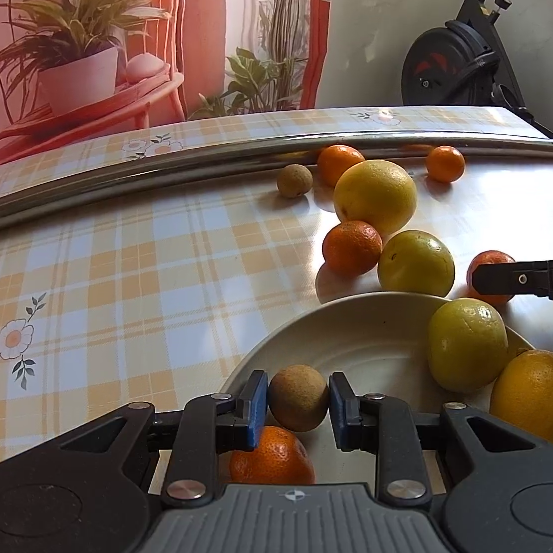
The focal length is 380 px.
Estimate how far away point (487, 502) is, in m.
0.052
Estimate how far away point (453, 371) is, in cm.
16.8
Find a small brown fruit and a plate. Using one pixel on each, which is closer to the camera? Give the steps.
Small brown fruit: pixel (299, 397), depth ≈ 13.5 cm
Plate: pixel (353, 333), depth ≈ 19.5 cm
Comparison: 13.5 < 19.5
Answer: small brown fruit
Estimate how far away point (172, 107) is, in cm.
63.5
